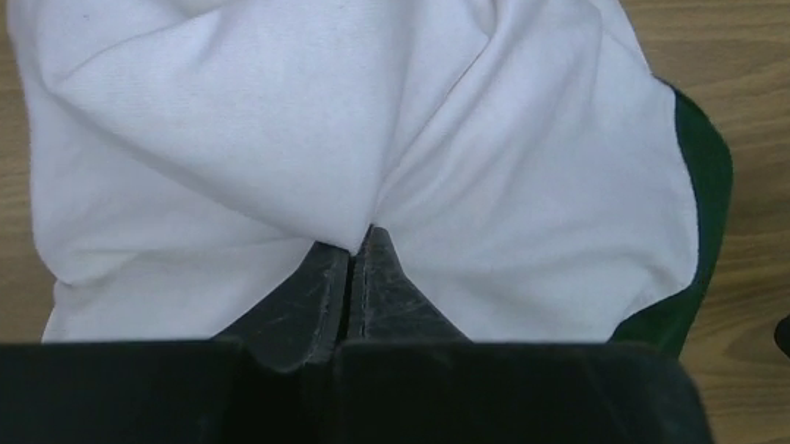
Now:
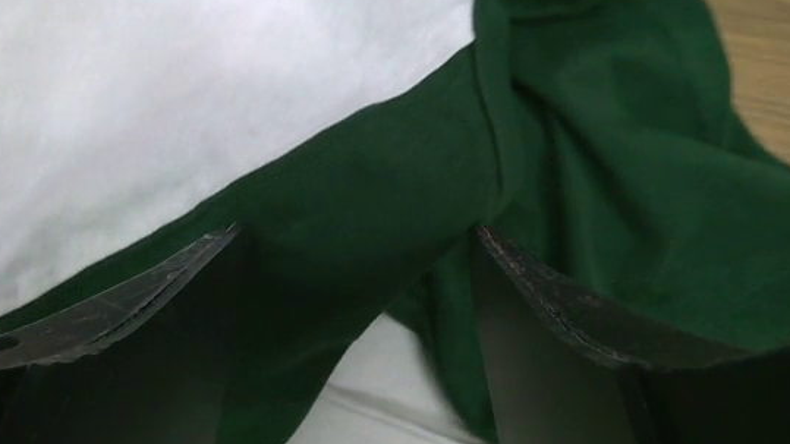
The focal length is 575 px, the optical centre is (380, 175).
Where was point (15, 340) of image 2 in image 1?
on the gripper
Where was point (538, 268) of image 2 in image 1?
on the gripper
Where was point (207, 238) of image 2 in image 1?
on the gripper
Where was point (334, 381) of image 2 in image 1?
hidden
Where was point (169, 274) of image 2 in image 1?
on the gripper
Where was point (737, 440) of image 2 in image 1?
on the gripper
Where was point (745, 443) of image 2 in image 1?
on the gripper
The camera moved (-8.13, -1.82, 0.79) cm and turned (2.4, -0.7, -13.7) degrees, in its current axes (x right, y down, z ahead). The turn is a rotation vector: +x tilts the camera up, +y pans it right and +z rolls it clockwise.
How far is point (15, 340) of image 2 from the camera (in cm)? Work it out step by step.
Same point in image 1: it moves with the camera, so can't triangulate
Depth ≈ 7.7 cm
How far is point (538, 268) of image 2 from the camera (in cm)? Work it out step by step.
Same point in image 1: it moves with the camera, so can't triangulate
Depth ≈ 11.0 cm
